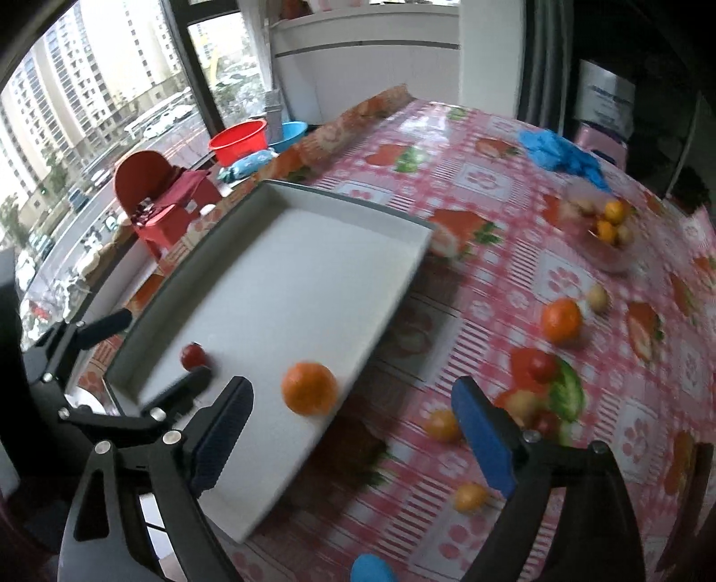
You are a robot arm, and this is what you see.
Camera-to-spot at pixel (334, 182) range? Answer in cm. Roughly is fine.

33 centimeters

From where the camera is, is the spot at pixel (170, 498) the more distant one compared to the spot at pixel (373, 298)? (Y/N)

N

how far is it the spot at pixel (170, 498) to the spot at pixel (339, 274)
Answer in cm. Roughly is fine.

22 centimeters

Tell me how far into the scene the spot at pixel (414, 441) sits, measured from the camera. Answer in cm. Roughly is fine.

17 centimeters

How far into the scene is the spot at pixel (171, 168), counting from the camera? Answer in cm. Roughly is fine.

96 centimeters

If I drew a straight line from the spot at pixel (171, 168) to the spot at pixel (373, 298), how long would it be? Answer in cm. Roughly is fine.

130 centimeters

